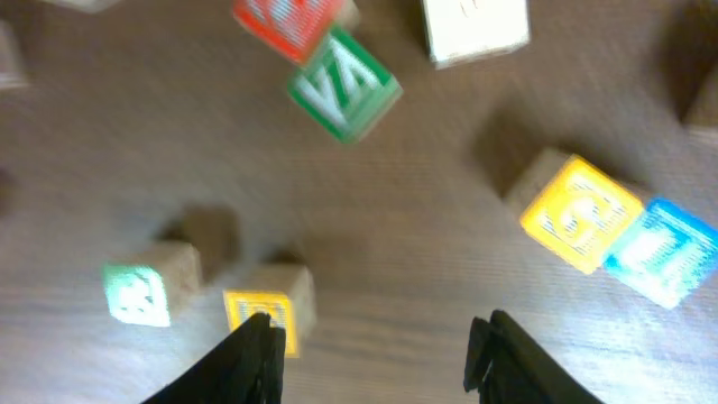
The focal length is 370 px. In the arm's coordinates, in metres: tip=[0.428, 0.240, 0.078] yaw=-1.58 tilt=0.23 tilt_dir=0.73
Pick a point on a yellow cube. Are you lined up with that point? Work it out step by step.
Yellow cube: pixel (585, 209)
Going straight down, the gripper lands at: (384, 230)
Offset right in the picture ≈ 0.074 m
Offset up in the picture ≈ 0.023 m
Picture right, in the arm's axes = (cos(yaw), sin(yaw)) = (cos(-1.58), sin(-1.58)) = (-0.009, -1.000)
Picture up, in the arm's axes = (-sin(yaw), cos(yaw)) = (1.000, -0.009)
Move = offset right × picture right + offset up × picture up = 0.074 × (-0.009, -1.000) + 0.023 × (1.000, -0.009) = (0.022, -0.074) m
Target = tip + move = (0.428, 0.240) + (0.022, -0.074) = (0.450, 0.166) m
Length of the move = √(0.022² + (-0.074)²) = 0.077 m
Lined up (within 0.02 m)? 0.077 ≥ 0.02, so no
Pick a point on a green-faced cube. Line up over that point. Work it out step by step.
Green-faced cube: pixel (344, 89)
Going straight down, the gripper lands at: (384, 230)
Offset right in the picture ≈ -0.013 m
Offset up in the picture ≈ 0.063 m
Picture right, in the arm's axes = (cos(yaw), sin(yaw)) = (cos(-1.58), sin(-1.58)) = (-0.009, -1.000)
Picture up, in the arm's axes = (-sin(yaw), cos(yaw)) = (1.000, -0.009)
Move = offset right × picture right + offset up × picture up = -0.013 × (-0.009, -1.000) + 0.063 × (1.000, -0.009) = (0.063, 0.012) m
Target = tip + move = (0.428, 0.240) + (0.063, 0.012) = (0.491, 0.252) m
Length of the move = √(0.063² + 0.012²) = 0.064 m
Lined up to begin with (within 0.02 m)? 0.064 ≥ 0.02, so no
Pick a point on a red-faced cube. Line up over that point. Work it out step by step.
Red-faced cube: pixel (290, 23)
Going straight down, the gripper lands at: (384, 230)
Offset right in the picture ≈ -0.032 m
Offset up in the picture ≈ 0.086 m
Picture right, in the arm's axes = (cos(yaw), sin(yaw)) = (cos(-1.58), sin(-1.58)) = (-0.009, -1.000)
Picture up, in the arm's axes = (-sin(yaw), cos(yaw)) = (1.000, -0.009)
Move = offset right × picture right + offset up × picture up = -0.032 × (-0.009, -1.000) + 0.086 × (1.000, -0.009) = (0.086, 0.031) m
Target = tip + move = (0.428, 0.240) + (0.086, 0.031) = (0.514, 0.271) m
Length of the move = √(0.086² + 0.031²) = 0.091 m
Lined up to begin with (within 0.02 m)? 0.091 ≥ 0.02, so no
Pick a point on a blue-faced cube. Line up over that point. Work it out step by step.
Blue-faced cube: pixel (662, 258)
Going straight down, the gripper lands at: (384, 230)
Offset right in the picture ≈ 0.101 m
Offset up in the picture ≈ 0.006 m, after correcting for the viewing angle (in raw pixels, the point is below the landing spot)
Picture right, in the arm's axes = (cos(yaw), sin(yaw)) = (cos(-1.58), sin(-1.58)) = (-0.009, -1.000)
Picture up, in the arm's axes = (-sin(yaw), cos(yaw)) = (1.000, -0.009)
Move = offset right × picture right + offset up × picture up = 0.101 × (-0.009, -1.000) + 0.006 × (1.000, -0.009) = (0.005, -0.101) m
Target = tip + move = (0.428, 0.240) + (0.005, -0.101) = (0.433, 0.139) m
Length of the move = √(0.005² + (-0.101)²) = 0.101 m
Lined up to begin with (within 0.02 m)? 0.101 ≥ 0.02, so no
